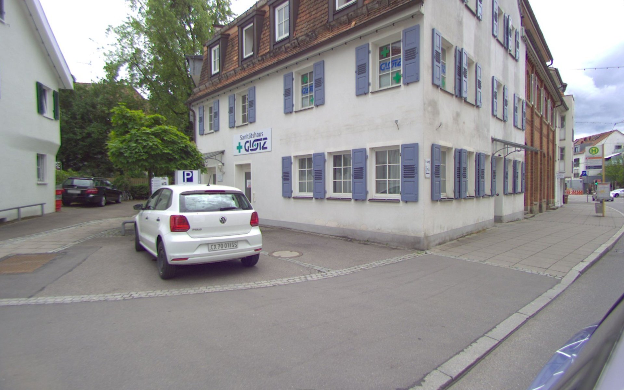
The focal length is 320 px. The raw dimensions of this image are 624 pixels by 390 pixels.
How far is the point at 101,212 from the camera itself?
14.6 meters

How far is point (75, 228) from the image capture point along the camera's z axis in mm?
9869

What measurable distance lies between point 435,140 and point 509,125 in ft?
22.3

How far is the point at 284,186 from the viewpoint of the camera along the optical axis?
10.9m

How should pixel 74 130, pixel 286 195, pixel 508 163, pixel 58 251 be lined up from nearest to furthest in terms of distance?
pixel 58 251, pixel 286 195, pixel 508 163, pixel 74 130

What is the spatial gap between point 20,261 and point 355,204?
23.9 feet

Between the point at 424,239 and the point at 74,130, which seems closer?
the point at 424,239

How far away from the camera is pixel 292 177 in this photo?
10.8 metres

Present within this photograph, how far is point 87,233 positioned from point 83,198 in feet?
29.3

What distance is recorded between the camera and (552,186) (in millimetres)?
22493

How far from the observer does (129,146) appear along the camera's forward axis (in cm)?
868

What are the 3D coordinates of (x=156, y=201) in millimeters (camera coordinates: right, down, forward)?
(-2736, 188, 5842)

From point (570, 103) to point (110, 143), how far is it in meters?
35.1

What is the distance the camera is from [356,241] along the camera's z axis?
843 cm

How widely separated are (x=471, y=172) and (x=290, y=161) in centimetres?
572

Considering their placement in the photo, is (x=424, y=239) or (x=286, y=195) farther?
(x=286, y=195)

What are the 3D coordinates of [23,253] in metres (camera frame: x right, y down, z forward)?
(-5.80, 1.21, 6.59)

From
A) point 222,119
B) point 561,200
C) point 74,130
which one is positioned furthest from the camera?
point 561,200

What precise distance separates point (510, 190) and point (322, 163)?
8.48 metres

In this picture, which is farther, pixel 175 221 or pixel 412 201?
pixel 412 201

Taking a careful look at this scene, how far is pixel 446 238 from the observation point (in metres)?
8.37

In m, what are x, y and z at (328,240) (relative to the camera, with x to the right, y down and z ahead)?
(0.55, 1.24, 8.54)

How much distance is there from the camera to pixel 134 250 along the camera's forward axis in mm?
7008
